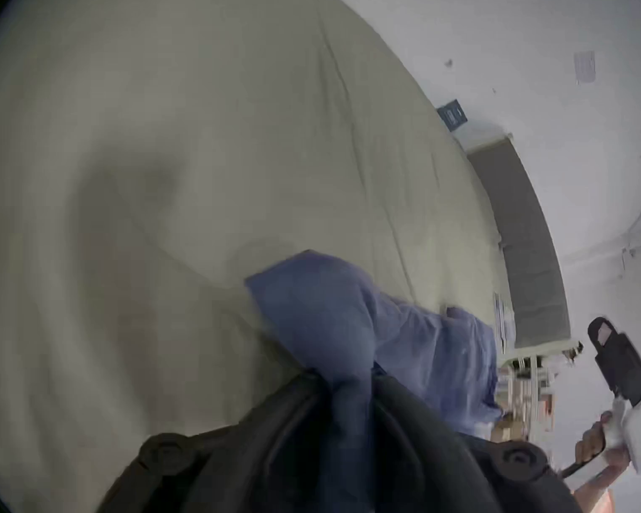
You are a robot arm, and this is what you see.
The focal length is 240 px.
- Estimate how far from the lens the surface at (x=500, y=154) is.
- It's about 100.4 centimetres away.
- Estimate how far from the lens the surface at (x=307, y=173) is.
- It's about 16.1 centimetres away.
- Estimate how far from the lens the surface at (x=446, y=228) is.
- It's about 35.1 centimetres away.
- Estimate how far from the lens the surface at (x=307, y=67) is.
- It's about 20.2 centimetres away.
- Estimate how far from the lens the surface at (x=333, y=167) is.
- It's about 18.3 centimetres away.
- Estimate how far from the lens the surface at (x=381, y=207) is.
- It's about 22.0 centimetres away.
